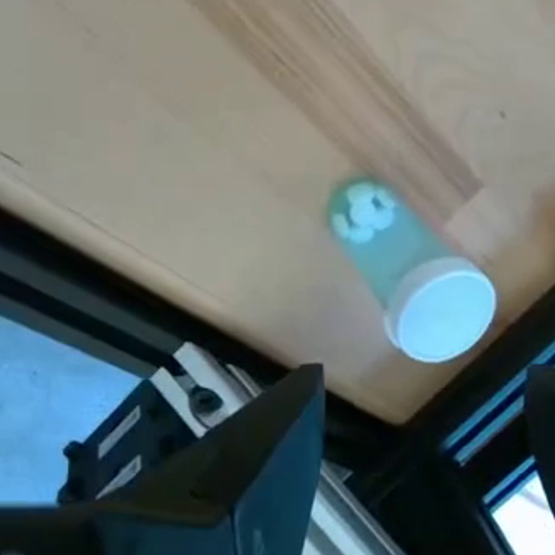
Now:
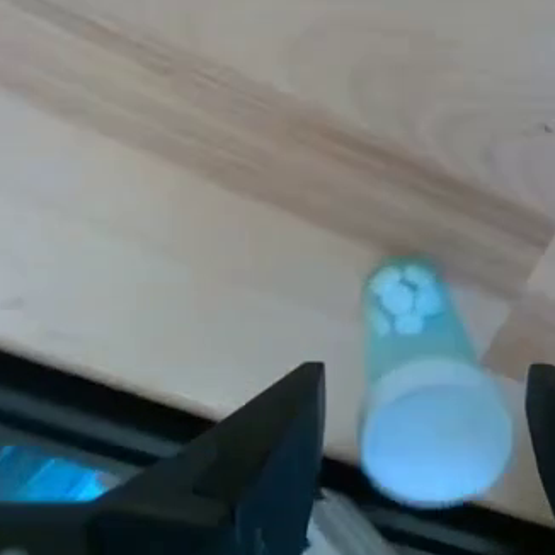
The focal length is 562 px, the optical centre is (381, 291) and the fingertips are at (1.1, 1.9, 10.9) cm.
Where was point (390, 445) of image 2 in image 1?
[418, 322]
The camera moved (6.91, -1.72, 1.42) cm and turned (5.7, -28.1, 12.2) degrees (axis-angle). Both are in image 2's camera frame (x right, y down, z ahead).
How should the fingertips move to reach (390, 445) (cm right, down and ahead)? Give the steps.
Same point in image 1: (418, 322)
Lens distortion: small
With the camera's turn undone = (418, 322) rotated by (-5.7, 28.1, -12.2) degrees = (745, 346)
Shift in x = 745 - 390 = 355 px
Pixels from centre = 745 - 381 = 364 px
Depth = (focal length * move right - pixels from centre * move ahead) / shift = (562 * 6.91 - 364 * 1.42) / 355 = (3883.42 - 516.88) / 355 = 3366.54 / 355 = 9.5 cm
Right of the camera = (x - centre x) * depth / focal length = (390 - 381) * 9.5 / 562 = 0.2 cm
Down from the camera = (y - centre y) * depth / focal length = (445 - 291) * 9.5 / 562 = 2.6 cm
From the fingertips = (right, down, depth) - fingertips = (0.2, 2.6, 9.5) - (1.1, 1.9, 10.9) = (-0.9, 0.7, -1.4) cm
Between the fingers? yes
